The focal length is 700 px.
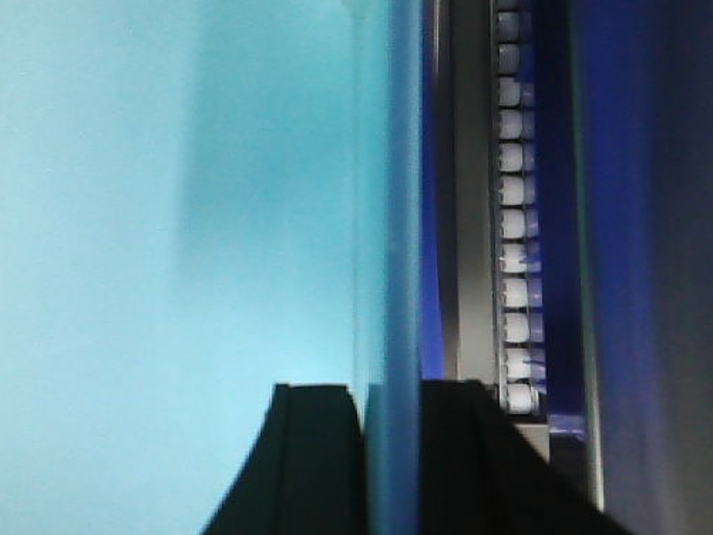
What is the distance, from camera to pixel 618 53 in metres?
0.184

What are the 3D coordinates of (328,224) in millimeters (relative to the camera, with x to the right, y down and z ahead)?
(-9, -13, 214)

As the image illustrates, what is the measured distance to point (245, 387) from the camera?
0.207m

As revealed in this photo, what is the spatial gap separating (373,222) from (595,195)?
0.217ft

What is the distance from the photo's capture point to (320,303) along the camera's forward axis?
0.212 meters

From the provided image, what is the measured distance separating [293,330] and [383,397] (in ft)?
0.405

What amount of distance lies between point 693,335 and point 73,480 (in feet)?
0.559

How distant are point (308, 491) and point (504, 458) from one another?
2.4 centimetres

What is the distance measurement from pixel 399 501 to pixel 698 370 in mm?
128

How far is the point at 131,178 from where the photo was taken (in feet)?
0.633

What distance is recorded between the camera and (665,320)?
0.585 ft

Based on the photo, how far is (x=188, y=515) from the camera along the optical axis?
21.1 cm

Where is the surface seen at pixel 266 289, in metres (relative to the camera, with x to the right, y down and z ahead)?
(-0.026, 0.006, 0.205)

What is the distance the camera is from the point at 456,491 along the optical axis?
0.276 feet

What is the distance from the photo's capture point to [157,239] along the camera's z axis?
195mm

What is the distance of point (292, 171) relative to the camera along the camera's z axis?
21.0 centimetres

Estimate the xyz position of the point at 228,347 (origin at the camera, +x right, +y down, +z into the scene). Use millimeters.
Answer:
(-37, 23, 204)

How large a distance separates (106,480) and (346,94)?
13.2cm
